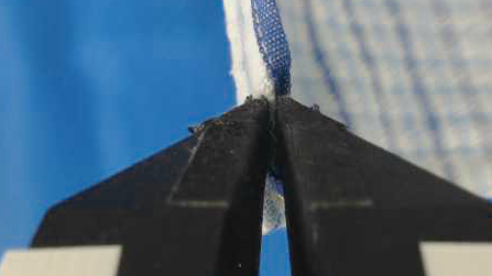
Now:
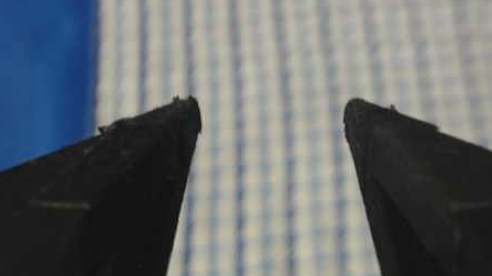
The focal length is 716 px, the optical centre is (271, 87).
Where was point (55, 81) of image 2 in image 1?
out of view
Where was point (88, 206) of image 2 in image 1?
on the gripper
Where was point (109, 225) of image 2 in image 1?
on the gripper
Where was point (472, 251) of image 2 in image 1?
on the gripper
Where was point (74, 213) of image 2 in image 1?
on the gripper
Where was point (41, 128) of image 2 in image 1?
out of view
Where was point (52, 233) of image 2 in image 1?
on the gripper
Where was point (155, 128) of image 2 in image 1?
on the gripper
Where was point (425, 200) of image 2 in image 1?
on the gripper
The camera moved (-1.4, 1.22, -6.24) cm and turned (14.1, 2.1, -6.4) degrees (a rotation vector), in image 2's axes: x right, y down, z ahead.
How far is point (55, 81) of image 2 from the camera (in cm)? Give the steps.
Same point in image 1: out of view, so can't triangulate
Depth ≈ 40.9 cm
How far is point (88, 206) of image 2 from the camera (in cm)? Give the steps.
Same point in image 1: it moves with the camera, so can't triangulate
Depth ≈ 8.7 cm
